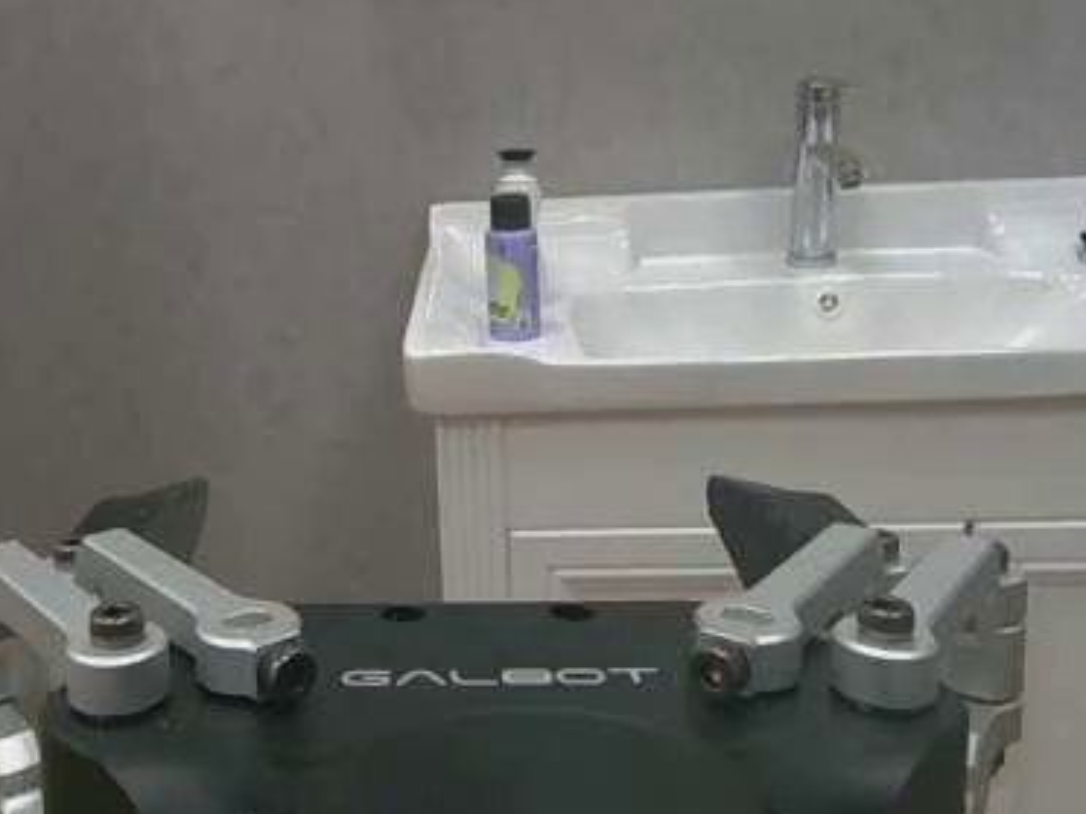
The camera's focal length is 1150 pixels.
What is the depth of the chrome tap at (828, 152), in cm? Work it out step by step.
Actual size ≈ 19.1 cm
Edge pixels: (821, 265), (834, 79)
Size in pixels = √((834 − 821)² + (265 − 79)²) = 186 px
Distance from the camera = focal length × actual size ÷ size in pixels = 1150 × 19.1 ÷ 186 = 118.1 cm
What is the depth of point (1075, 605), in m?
0.840
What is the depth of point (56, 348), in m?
1.339
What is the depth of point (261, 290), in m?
1.304
